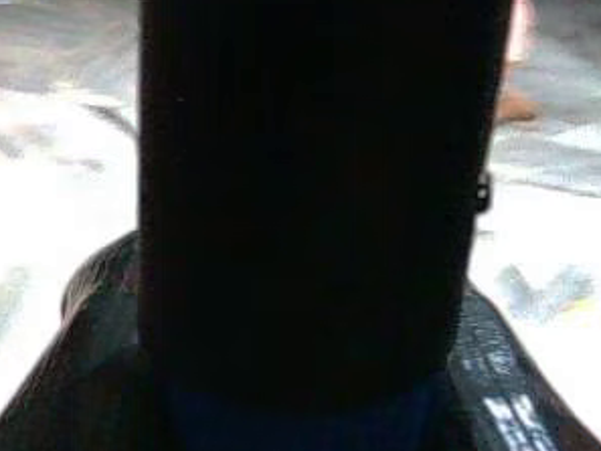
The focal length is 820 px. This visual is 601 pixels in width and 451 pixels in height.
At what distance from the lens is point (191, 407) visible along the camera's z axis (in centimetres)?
6.1

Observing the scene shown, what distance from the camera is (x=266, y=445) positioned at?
60mm

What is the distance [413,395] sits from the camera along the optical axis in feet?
0.206

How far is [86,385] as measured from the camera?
0.060m

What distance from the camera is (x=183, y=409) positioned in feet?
0.200
